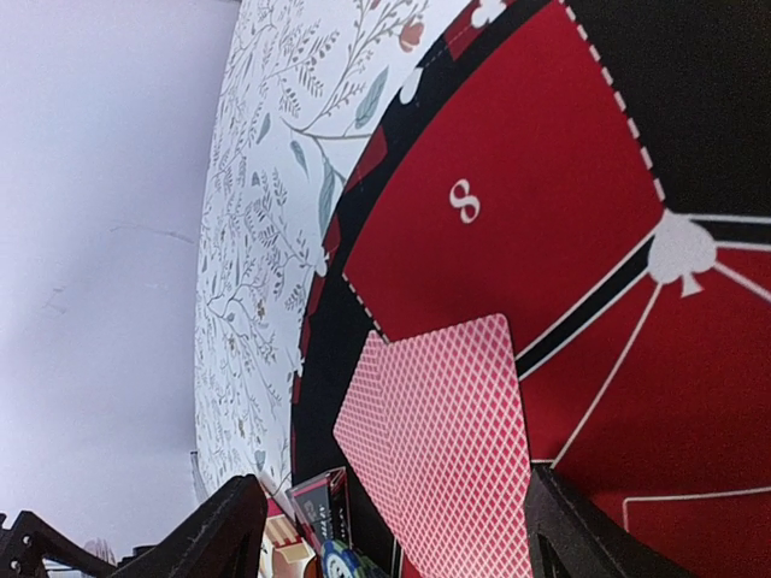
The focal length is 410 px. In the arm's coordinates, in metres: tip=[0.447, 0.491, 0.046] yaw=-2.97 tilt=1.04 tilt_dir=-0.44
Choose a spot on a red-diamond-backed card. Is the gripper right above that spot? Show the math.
Red-diamond-backed card: at (451, 388)
Going straight down, the gripper lands at: (480, 466)
Error right in the image ≈ -0.011 m
Error up in the image ≈ 0.023 m
Image right, in the arm's axes = (cos(yaw), sin(yaw)) = (cos(-2.97), sin(-2.97)) = (-0.985, -0.171)
Image up, in the arm's axes = (-sin(yaw), cos(yaw)) = (0.171, -0.985)
Move = error right × image right + error up × image up = -0.011 × (-0.985, -0.171) + 0.023 × (0.171, -0.985) = (0.015, -0.021) m
Target = tip + move = (0.447, 0.491) + (0.015, -0.021) = (0.462, 0.470) m
Distance to move = √(0.015² + (-0.021)²) = 0.026 m
Lined up (within 0.02 m)? 0.026 ≥ 0.02, so no
